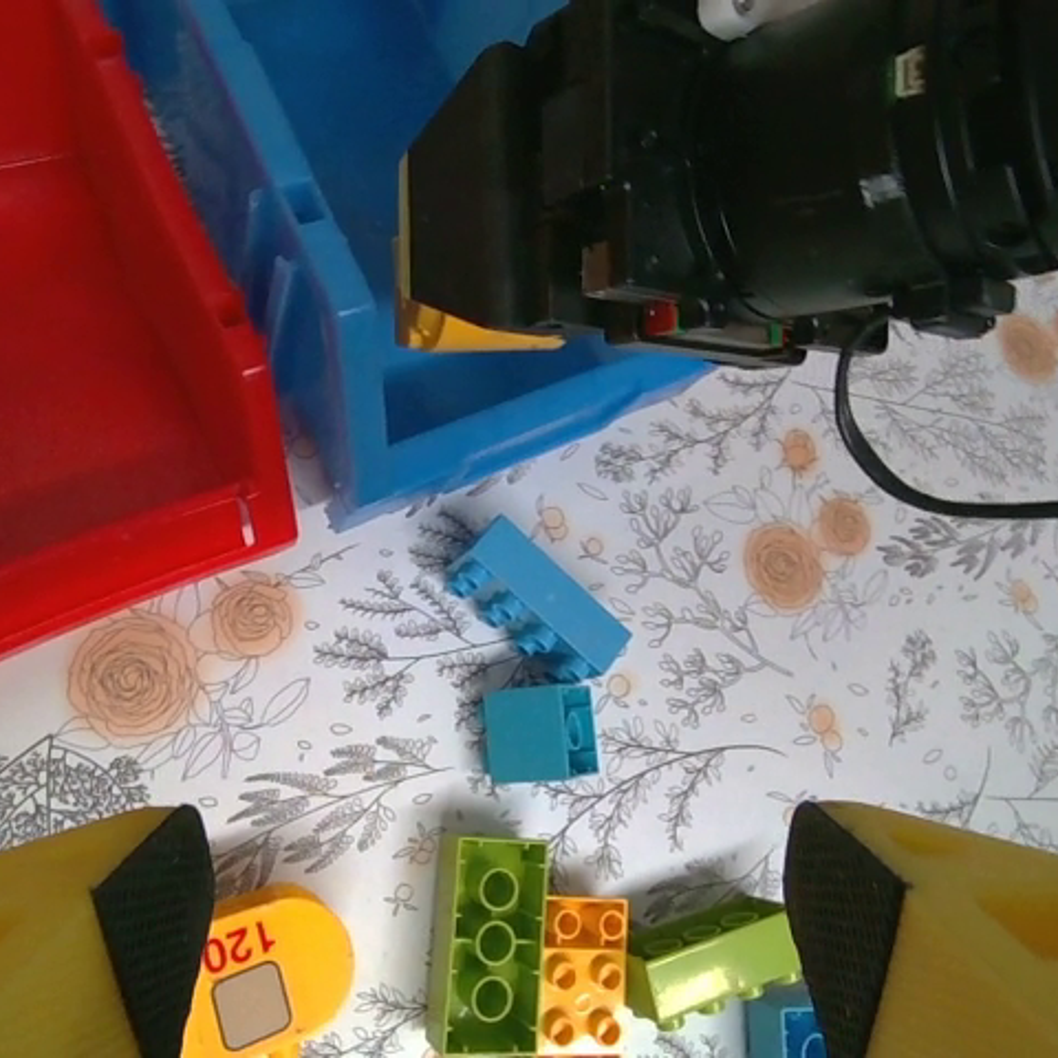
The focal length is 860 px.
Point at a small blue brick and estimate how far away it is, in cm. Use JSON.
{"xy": [521, 589], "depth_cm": 29.3}
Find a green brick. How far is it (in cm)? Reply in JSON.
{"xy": [486, 953], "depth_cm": 27.2}
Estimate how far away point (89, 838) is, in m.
0.08
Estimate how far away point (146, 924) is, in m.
0.08
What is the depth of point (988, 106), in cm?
13.0
